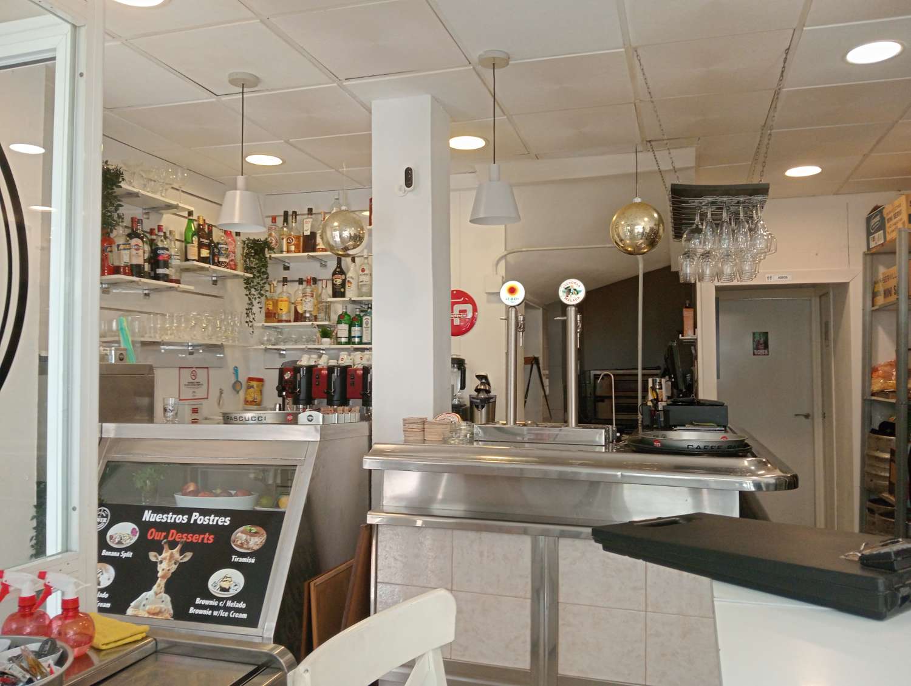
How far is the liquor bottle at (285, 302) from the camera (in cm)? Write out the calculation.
Opposite edges: (284, 276), (284, 322)
Physical span ≈ 30.3 cm
Span in pixels = 322 - 276 = 46 px
Focal length ≈ 740 px
Depth = focal length × physical span / span in pixels = 740 × 30.3 / 46 = 487.4 cm
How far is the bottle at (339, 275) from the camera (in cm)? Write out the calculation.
Opposite edges: (339, 256), (338, 298)
Physical span ≈ 26.5 cm
Span in pixels = √((339 - 338)² + (298 - 256)²) = 42 px
Depth = focal length × physical span / span in pixels = 740 × 26.5 / 42 = 466.9 cm
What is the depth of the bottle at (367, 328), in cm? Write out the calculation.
Opposite edges: (367, 308), (367, 344)
Physical span ≈ 23.3 cm
Span in pixels = 344 - 308 = 36 px
Depth = focal length × physical span / span in pixels = 740 × 23.3 / 36 = 478.9 cm
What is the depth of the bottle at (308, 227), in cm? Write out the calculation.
Opposite edges: (308, 207), (308, 253)
Physical span ≈ 29.8 cm
Span in pixels = 253 - 207 = 46 px
Depth = focal length × physical span / span in pixels = 740 × 29.8 / 46 = 479.4 cm
